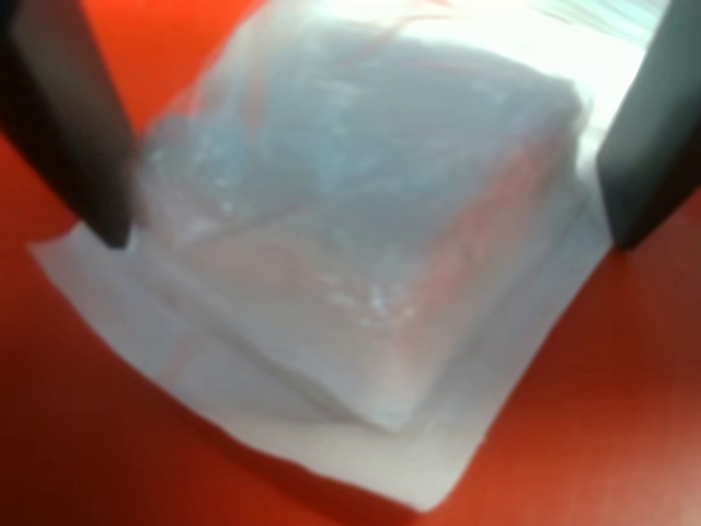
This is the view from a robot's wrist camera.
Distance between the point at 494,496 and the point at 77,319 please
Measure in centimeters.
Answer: 6.7 centimeters.
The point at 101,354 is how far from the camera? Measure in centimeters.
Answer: 10.0 centimeters.
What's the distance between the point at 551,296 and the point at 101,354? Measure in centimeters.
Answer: 6.5 centimeters.
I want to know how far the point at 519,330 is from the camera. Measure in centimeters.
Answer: 8.7 centimeters.
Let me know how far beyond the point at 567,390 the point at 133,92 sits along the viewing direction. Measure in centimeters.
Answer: 4.4 centimeters.
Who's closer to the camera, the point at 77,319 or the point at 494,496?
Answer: The point at 494,496.
